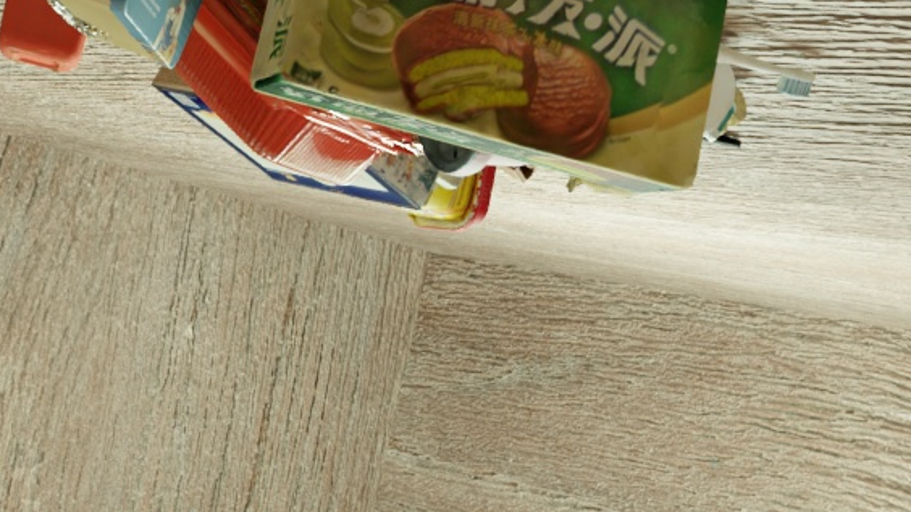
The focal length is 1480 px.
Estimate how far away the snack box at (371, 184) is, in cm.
124.4
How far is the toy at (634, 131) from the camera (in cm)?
106.5
